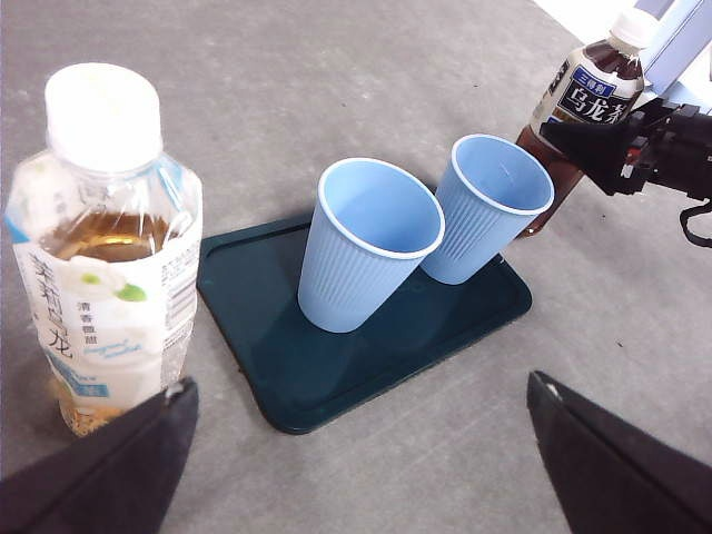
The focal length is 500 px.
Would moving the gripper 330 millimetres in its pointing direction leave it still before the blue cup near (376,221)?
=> No
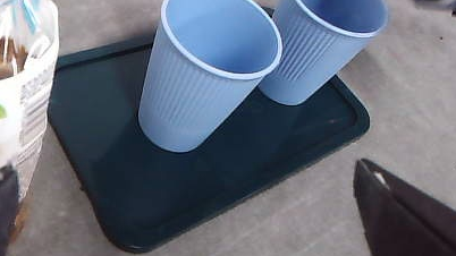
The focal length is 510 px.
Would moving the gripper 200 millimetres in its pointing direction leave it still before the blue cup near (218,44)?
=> Yes
